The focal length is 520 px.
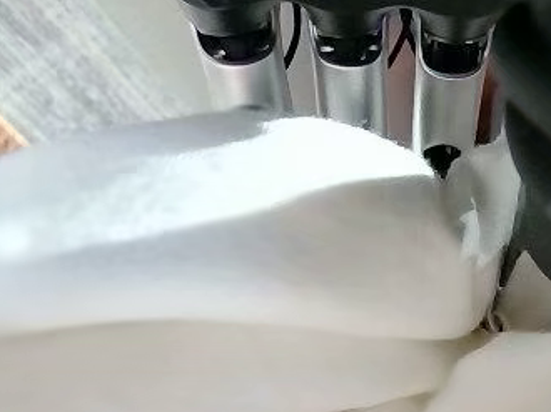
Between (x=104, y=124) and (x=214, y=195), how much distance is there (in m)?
0.700

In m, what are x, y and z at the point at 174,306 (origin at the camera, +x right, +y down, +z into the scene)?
(-0.017, 0.017, 0.092)

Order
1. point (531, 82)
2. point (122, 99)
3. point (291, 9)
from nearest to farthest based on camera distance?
point (531, 82), point (291, 9), point (122, 99)

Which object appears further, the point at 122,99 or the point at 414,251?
the point at 122,99

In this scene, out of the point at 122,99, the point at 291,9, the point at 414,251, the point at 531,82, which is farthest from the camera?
the point at 122,99

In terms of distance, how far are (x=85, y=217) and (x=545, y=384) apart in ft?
0.286

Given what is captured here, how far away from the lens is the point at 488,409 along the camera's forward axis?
0.092m

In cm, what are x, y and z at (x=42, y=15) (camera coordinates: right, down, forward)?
(-27.4, -22.6, 75.7)

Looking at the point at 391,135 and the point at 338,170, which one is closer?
the point at 338,170

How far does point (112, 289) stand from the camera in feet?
0.300

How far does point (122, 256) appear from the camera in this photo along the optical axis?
0.091 m

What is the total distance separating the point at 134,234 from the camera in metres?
0.093

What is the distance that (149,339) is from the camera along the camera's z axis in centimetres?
10.8

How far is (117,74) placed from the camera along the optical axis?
32.13 inches

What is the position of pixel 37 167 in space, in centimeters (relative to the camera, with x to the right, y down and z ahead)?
(-4.1, -0.6, 10.6)

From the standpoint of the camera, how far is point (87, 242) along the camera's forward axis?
0.304ft

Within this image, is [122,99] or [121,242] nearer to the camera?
[121,242]

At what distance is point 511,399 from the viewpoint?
0.090 m

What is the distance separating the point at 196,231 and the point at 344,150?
30 mm

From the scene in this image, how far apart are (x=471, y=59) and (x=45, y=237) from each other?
0.267ft

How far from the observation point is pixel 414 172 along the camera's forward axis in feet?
0.311

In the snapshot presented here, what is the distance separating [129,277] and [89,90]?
721 mm

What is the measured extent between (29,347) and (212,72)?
63mm
